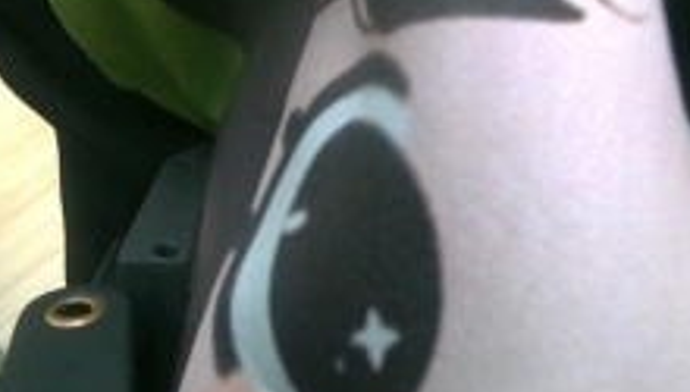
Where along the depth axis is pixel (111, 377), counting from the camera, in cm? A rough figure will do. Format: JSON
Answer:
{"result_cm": 7}
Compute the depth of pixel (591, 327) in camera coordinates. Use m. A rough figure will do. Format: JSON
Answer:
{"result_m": 0.05}
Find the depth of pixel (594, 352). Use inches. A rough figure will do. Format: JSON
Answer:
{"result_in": 2}
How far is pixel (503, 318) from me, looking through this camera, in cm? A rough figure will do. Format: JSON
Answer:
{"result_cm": 5}
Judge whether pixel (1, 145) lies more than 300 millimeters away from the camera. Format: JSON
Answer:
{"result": true}
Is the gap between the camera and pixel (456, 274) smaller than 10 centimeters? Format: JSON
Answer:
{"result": true}
